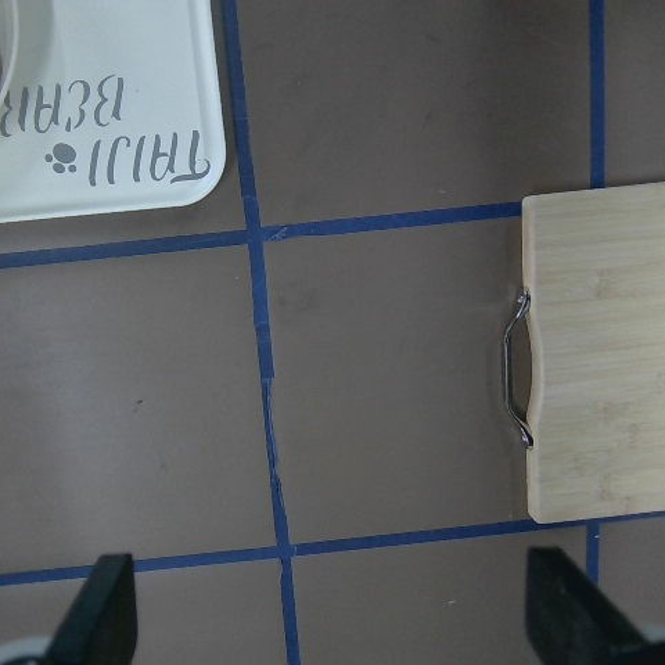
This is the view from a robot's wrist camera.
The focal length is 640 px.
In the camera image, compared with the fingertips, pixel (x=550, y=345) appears higher.
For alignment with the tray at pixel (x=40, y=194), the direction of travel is left.
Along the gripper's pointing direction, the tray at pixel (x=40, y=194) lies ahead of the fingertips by 27.6 cm.
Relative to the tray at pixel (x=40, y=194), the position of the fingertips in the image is lower.
